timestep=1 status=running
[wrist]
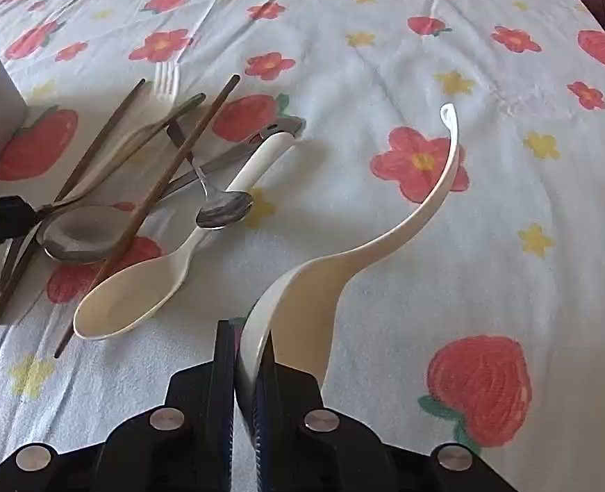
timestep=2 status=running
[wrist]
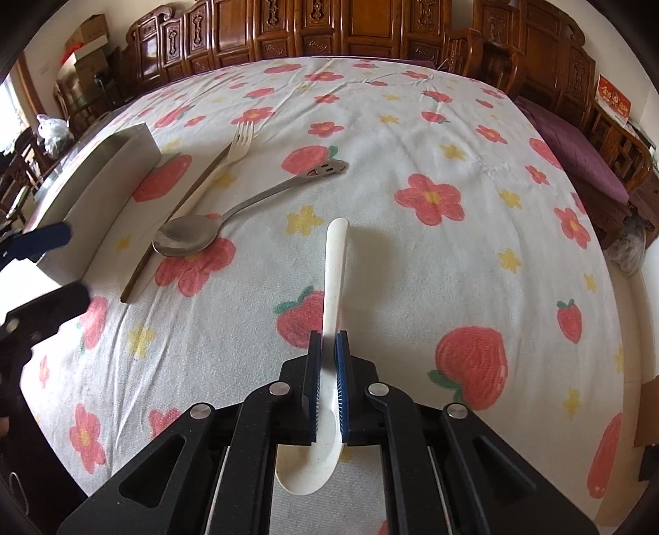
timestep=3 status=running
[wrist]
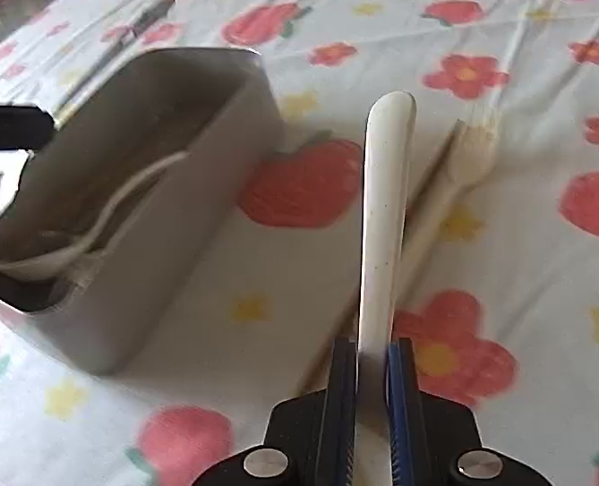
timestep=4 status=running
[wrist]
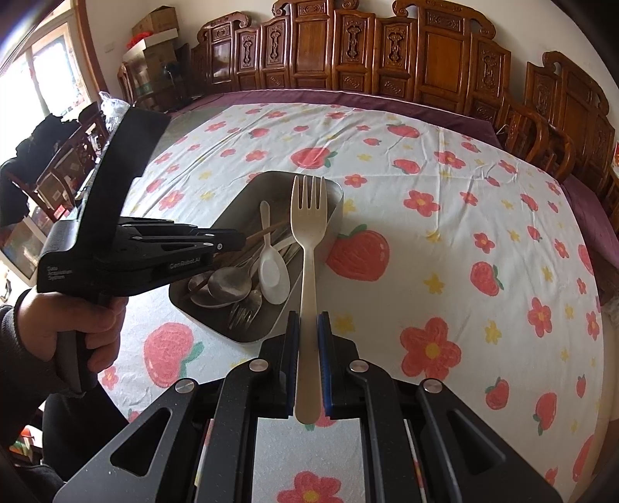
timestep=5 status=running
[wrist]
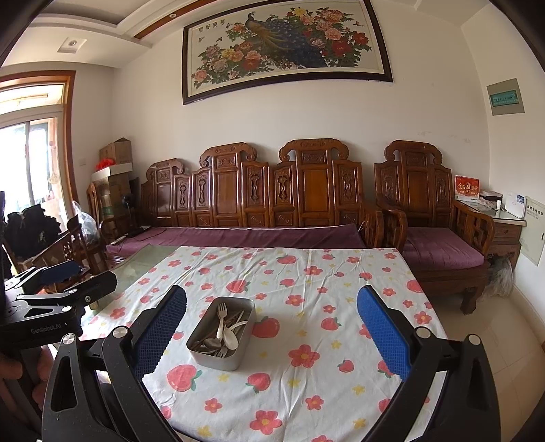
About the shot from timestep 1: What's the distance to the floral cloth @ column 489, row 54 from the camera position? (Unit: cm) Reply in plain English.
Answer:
Roughly 28.7 cm.
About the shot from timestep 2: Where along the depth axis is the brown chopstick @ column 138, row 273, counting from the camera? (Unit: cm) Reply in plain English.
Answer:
15.8 cm, roughly.
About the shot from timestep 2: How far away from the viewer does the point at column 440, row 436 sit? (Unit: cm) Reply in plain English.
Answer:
It's 6.3 cm away.
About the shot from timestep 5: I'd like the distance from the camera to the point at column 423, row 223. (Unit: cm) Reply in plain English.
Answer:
The depth is 129.9 cm.
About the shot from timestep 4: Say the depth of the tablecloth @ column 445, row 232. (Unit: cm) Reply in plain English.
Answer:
About 28.2 cm from the camera.
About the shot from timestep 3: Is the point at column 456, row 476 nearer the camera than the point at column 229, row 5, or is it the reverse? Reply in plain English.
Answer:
The point at column 456, row 476 is closest.
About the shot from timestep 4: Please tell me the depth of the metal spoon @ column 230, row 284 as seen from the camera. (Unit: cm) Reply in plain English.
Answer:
Roughly 22.9 cm from the viewpoint.
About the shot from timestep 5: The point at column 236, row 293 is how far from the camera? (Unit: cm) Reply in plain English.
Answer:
66.1 cm or so.
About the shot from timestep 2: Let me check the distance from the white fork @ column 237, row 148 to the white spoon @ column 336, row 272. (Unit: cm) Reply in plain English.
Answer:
Roughly 18.2 cm.
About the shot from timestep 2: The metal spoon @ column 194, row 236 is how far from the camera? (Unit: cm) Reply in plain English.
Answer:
It's 16.0 cm away.
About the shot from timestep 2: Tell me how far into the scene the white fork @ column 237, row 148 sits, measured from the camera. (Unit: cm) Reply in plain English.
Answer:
About 22.4 cm from the camera.
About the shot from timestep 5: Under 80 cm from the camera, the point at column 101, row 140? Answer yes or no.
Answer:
no
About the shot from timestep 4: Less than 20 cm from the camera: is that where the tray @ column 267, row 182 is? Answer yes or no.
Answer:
no
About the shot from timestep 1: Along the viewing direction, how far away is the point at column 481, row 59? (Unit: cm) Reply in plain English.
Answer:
28.5 cm.
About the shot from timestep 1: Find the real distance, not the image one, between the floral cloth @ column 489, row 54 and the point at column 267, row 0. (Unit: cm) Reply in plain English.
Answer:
It comes to 20.7 cm.
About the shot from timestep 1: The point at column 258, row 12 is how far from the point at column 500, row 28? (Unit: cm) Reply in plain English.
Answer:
roughly 21.7 cm
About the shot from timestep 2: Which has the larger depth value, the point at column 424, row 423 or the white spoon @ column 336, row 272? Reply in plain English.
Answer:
The white spoon @ column 336, row 272 sits farther back.
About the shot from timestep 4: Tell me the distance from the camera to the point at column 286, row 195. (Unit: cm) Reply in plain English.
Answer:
The camera is 32.3 cm from the point at column 286, row 195.
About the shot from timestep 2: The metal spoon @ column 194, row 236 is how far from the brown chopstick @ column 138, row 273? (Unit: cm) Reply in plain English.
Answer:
About 5.9 cm apart.
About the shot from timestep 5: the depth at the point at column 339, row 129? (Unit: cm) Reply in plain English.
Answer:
143.0 cm.
